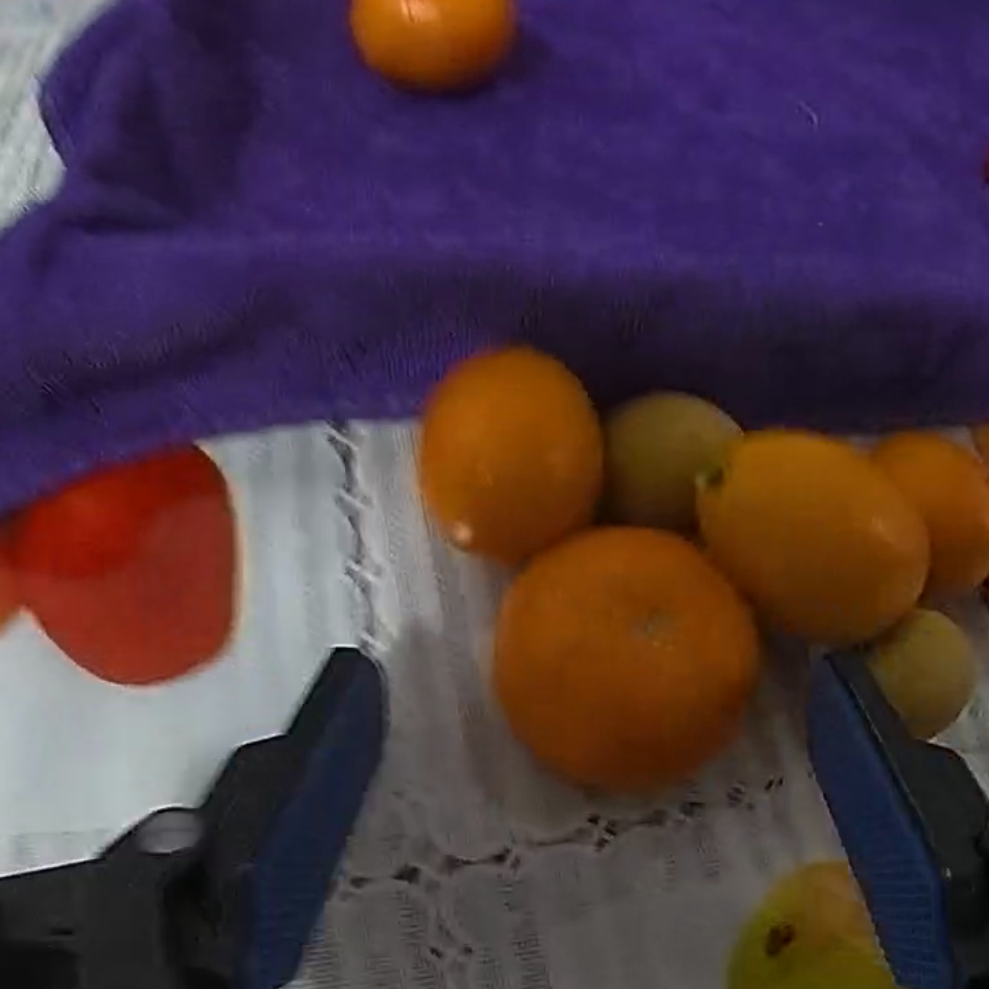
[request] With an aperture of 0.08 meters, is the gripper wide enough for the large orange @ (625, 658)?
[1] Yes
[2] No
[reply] [1]
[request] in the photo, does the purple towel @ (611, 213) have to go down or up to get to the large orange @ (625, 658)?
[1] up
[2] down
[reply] [2]
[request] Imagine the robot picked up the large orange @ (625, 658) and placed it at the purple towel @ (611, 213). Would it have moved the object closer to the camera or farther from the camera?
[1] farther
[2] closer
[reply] [1]
